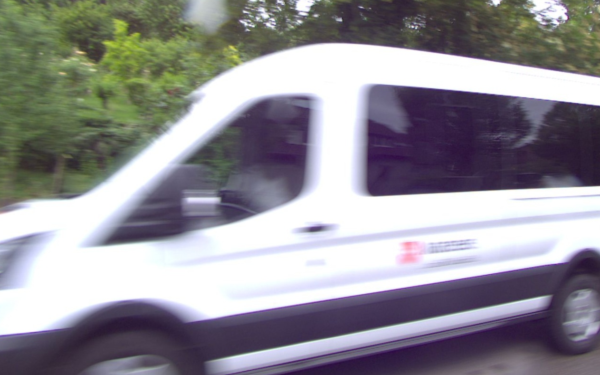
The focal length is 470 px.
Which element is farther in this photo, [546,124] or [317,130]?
[546,124]

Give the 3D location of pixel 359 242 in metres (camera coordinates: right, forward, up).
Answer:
(0.40, 3.09, -0.35)

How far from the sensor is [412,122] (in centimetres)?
331

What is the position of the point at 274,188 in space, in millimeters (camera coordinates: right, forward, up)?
(-154, 2981, -7)

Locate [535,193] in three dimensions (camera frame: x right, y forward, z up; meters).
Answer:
(1.95, 3.72, -0.05)

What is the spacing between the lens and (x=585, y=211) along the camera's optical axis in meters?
4.02

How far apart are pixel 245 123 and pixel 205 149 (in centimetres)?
31

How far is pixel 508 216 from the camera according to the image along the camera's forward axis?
3.60 meters

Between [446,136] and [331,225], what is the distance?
3.66 ft

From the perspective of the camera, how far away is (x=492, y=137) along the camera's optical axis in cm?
351

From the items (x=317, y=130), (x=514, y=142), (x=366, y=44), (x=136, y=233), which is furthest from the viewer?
(x=514, y=142)

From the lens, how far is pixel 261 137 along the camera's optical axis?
289cm

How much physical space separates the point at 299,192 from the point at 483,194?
1.50 metres

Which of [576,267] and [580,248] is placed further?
[576,267]

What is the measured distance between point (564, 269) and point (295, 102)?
115 inches

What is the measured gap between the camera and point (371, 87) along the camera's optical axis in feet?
10.2

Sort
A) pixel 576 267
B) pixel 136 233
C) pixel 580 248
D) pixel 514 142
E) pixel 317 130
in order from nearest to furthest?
pixel 136 233, pixel 317 130, pixel 514 142, pixel 580 248, pixel 576 267

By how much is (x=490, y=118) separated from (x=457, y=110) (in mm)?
281

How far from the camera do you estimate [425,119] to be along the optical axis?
327cm

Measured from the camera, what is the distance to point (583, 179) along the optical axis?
4.03 m

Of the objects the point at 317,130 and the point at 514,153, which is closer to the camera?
the point at 317,130

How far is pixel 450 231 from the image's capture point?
3.38 meters

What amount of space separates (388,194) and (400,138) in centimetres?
42
